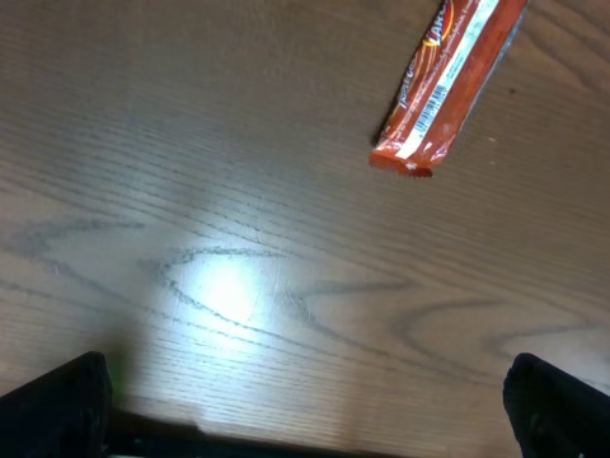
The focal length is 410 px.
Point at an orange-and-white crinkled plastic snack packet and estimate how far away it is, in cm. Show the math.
Pixel: (469, 37)
Edge pixels: (410, 62), (475, 96)
Span in the image = sqrt((475 - 410)^2 + (96 - 62)^2) = 73 px
Real span: about 4.8 cm
Distance from the camera = focal length * real span / span in the image = 410 * 4.8 / 73 = 27.0 cm
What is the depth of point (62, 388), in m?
0.080
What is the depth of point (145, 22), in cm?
25.1
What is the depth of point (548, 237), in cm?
34.3
